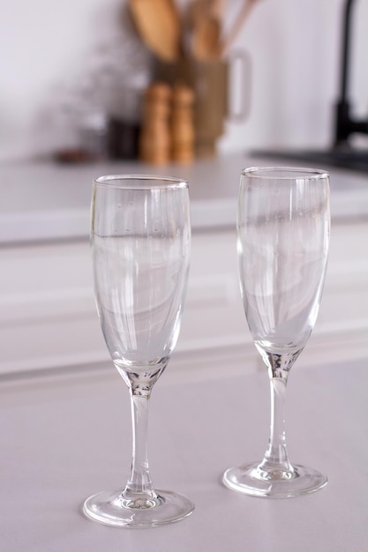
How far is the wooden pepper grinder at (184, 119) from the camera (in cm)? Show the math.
Opposite edges: (183, 84), (182, 163)
Physical span ≈ 15.5 cm
Span in pixels = √((183 - 182)² + (163 - 84)²) = 79 px
Focal length ≈ 1480 px
Depth = focal length × physical span / span in pixels = 1480 × 15.5 / 79 = 290.4 cm
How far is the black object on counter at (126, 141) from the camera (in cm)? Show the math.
Opposite edges: (122, 119), (122, 160)
Physical span ≈ 8.3 cm
Span in pixels = 160 - 119 = 41 px
Depth = focal length × physical span / span in pixels = 1480 × 8.3 / 41 = 299.6 cm
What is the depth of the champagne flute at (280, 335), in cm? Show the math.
Opposite edges: (278, 167), (274, 499)
Physical span ≈ 20.2 cm
Span in pixels = √((278 - 274)² + (499 - 167)²) = 332 px
Depth = focal length × physical span / span in pixels = 1480 × 20.2 / 332 = 90.0 cm
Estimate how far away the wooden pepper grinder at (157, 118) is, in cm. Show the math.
Opposite edges: (156, 82), (155, 165)
Physical span ≈ 16.1 cm
Span in pixels = √((156 - 155)² + (165 - 82)²) = 83 px
Depth = focal length × physical span / span in pixels = 1480 × 16.1 / 83 = 287.1 cm
